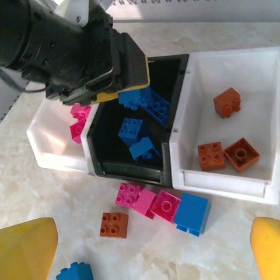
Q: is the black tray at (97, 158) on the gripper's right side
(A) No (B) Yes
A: (A)
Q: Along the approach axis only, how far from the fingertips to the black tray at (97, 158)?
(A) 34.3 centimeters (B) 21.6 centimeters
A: (B)
